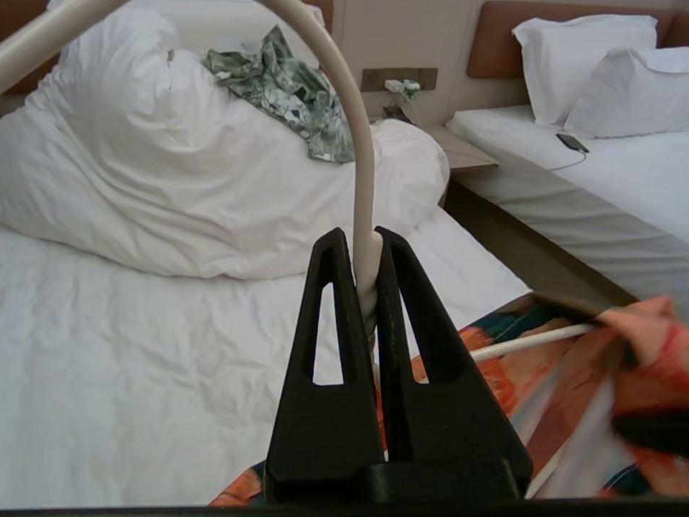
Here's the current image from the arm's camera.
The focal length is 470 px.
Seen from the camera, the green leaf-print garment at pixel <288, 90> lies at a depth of 0.95 meters.
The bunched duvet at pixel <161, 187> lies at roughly 0.88 meters from the camera.
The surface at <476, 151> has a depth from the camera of 1.87 meters.
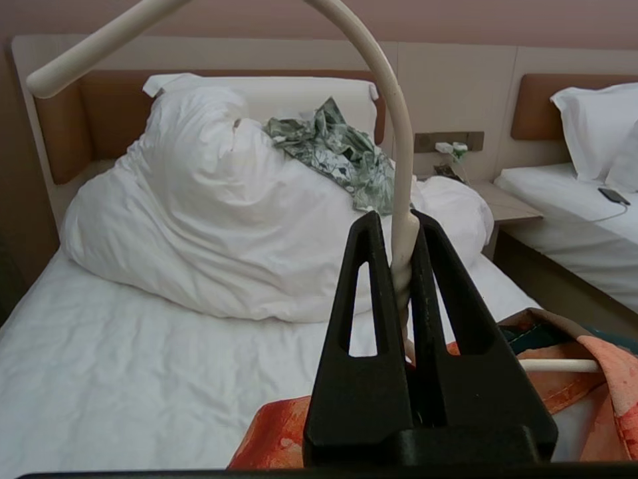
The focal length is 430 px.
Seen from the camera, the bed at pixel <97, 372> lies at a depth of 0.81 meters.
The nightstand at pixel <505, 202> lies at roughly 1.78 meters from the camera.
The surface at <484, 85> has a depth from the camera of 1.83 meters.
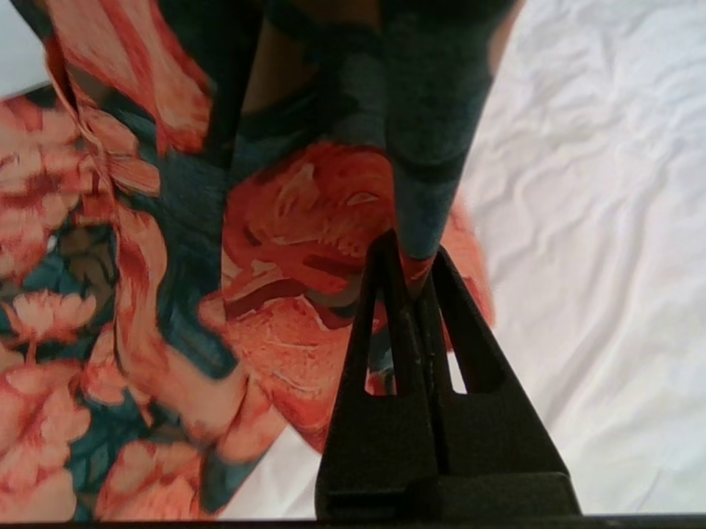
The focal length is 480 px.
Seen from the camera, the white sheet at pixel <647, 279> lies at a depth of 0.47 meters.
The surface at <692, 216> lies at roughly 0.49 meters from the camera.
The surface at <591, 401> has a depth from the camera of 0.43 meters.
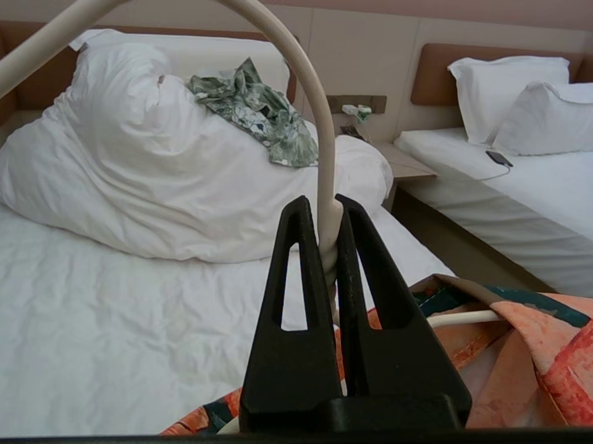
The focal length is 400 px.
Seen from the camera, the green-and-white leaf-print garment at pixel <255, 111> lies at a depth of 0.99 meters.
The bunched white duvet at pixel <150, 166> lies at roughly 0.92 meters from the camera.
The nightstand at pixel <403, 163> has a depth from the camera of 1.90 meters.
